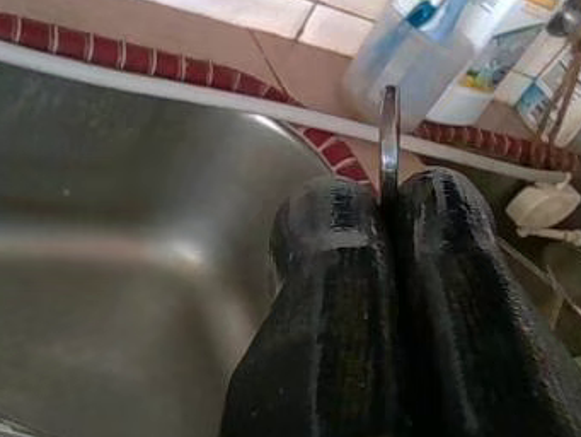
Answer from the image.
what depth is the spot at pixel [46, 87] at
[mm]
375 millimeters
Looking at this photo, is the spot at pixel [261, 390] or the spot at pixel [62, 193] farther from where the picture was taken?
The spot at pixel [62, 193]
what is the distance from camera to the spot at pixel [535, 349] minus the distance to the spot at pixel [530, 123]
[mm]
-587 millimeters
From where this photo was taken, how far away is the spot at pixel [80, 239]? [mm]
463 millimeters
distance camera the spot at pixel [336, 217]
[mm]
92 millimeters
